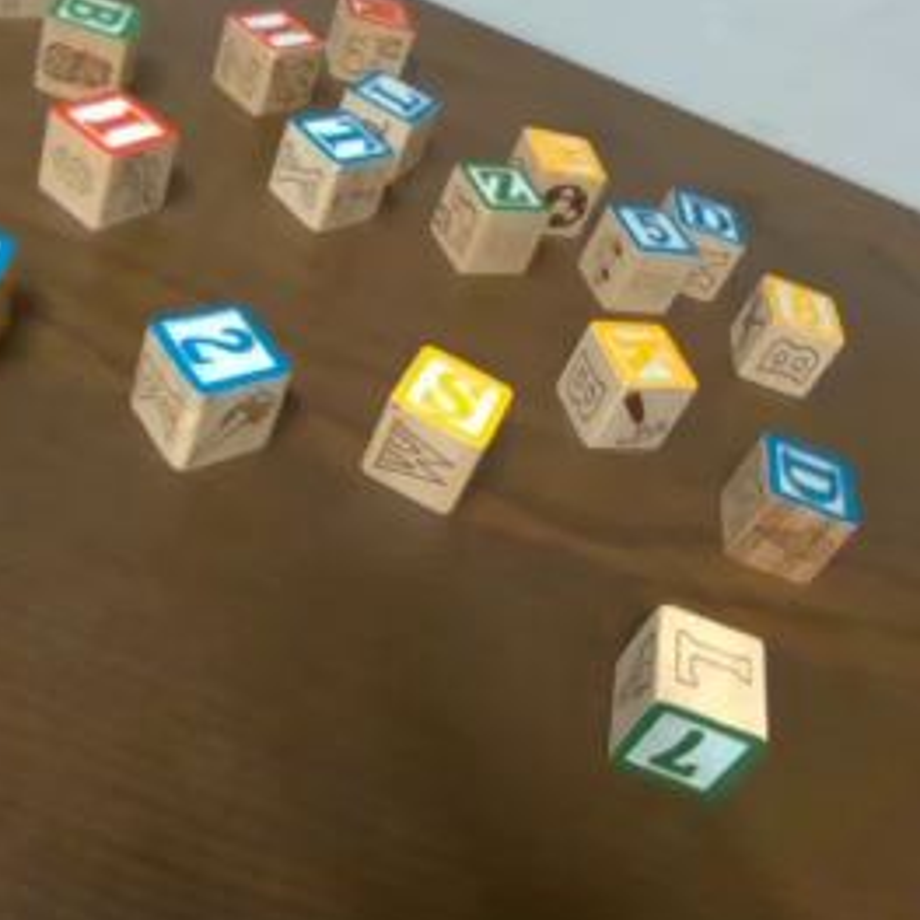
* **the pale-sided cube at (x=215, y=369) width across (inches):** 1.7
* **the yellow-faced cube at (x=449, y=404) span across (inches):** 1.1
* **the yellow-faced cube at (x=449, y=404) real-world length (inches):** 1.6
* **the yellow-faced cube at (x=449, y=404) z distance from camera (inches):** 12.5
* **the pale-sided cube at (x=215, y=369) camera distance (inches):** 11.7
